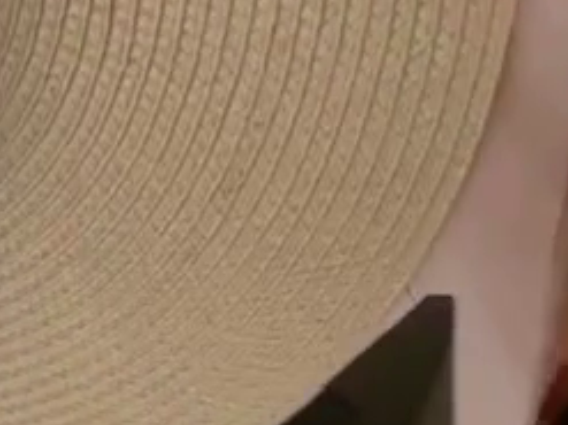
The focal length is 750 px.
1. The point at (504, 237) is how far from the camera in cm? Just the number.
17.3
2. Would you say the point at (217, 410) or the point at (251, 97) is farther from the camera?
point at (217, 410)
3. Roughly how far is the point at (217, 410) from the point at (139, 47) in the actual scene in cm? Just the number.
10.1
